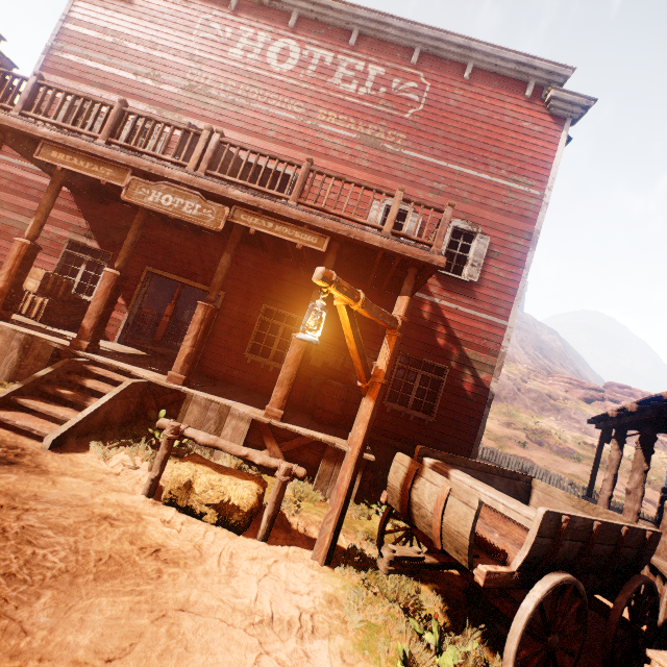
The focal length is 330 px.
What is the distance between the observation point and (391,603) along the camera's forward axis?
11.1ft

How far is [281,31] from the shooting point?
1045cm

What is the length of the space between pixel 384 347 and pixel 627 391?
63431 mm

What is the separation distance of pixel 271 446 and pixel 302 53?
11547 millimetres

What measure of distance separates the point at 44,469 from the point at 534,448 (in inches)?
1292

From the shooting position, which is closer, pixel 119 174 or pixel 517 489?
pixel 517 489

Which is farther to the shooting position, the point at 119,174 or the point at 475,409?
the point at 475,409

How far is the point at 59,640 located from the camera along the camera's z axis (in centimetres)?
212

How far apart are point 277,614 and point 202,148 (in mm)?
7381

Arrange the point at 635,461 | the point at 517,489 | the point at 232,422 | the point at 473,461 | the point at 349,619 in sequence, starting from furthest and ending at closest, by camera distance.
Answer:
1. the point at 635,461
2. the point at 232,422
3. the point at 517,489
4. the point at 473,461
5. the point at 349,619

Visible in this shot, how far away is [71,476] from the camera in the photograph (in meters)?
3.94

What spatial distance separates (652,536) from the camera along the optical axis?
4035mm

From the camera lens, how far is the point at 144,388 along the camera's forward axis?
6.11m

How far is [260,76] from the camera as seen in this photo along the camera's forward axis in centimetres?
1027

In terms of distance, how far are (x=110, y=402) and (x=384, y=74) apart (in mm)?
11494

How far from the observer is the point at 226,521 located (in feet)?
12.9

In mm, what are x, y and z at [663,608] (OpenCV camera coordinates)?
(4833, 4024, 4887)

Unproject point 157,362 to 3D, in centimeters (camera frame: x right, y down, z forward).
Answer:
(-442, 72, 839)

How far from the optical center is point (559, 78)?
32.6ft

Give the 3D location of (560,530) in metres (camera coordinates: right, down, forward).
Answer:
(2.06, 1.80, 3.03)

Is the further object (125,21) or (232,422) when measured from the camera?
(125,21)

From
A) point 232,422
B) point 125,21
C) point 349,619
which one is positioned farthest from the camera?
point 125,21

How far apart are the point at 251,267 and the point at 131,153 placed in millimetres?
3797
